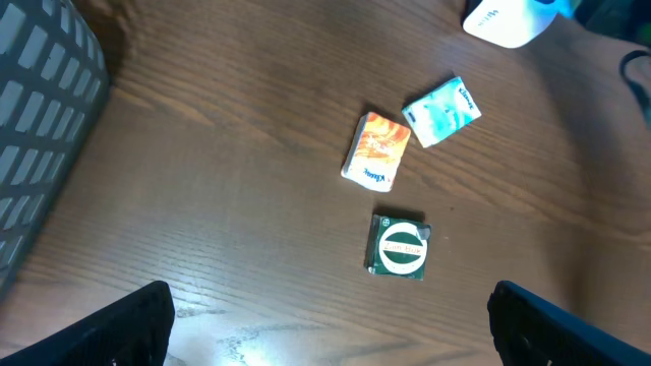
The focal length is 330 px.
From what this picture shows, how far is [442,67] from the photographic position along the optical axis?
40.2 cm

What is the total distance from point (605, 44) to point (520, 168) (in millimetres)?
232

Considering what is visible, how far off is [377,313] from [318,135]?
21.2 cm

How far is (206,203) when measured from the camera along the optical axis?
338 mm

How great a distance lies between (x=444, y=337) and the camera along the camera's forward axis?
393mm

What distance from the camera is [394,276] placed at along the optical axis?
1.250 feet

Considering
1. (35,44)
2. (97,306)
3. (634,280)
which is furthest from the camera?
(634,280)

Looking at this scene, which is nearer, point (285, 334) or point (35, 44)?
point (35, 44)

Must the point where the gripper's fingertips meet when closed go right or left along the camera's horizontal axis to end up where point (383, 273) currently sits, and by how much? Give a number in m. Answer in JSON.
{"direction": "right", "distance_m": 0.060}

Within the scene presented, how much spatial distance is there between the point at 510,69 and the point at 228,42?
1.146 feet

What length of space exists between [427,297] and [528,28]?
0.339 meters

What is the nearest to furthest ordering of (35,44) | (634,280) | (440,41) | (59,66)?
(35,44)
(59,66)
(440,41)
(634,280)

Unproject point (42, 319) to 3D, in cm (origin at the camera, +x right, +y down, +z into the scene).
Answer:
(-26.5, 12.6, 30.3)

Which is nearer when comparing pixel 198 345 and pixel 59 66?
pixel 59 66

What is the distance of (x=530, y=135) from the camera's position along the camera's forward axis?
1.403ft

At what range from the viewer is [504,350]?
86 mm

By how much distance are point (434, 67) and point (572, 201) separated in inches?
10.29

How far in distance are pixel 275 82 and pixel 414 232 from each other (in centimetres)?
22.2

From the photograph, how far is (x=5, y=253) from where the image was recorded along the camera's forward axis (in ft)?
0.875

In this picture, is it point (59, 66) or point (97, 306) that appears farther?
point (97, 306)

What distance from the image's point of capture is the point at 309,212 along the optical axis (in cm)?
36.1

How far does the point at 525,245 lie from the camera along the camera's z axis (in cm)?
42.2

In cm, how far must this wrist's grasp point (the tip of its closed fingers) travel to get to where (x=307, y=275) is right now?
27.2

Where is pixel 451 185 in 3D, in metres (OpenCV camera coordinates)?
(0.148, 0.002, 0.400)

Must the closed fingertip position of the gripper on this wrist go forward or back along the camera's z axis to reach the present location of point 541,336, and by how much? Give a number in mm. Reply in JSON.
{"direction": "back", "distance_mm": 25}

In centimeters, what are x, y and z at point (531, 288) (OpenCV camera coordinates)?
(26.1, 13.4, 42.2)

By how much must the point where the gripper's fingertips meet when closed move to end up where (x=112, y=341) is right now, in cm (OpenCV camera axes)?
(-4.8, 0.2, -2.1)
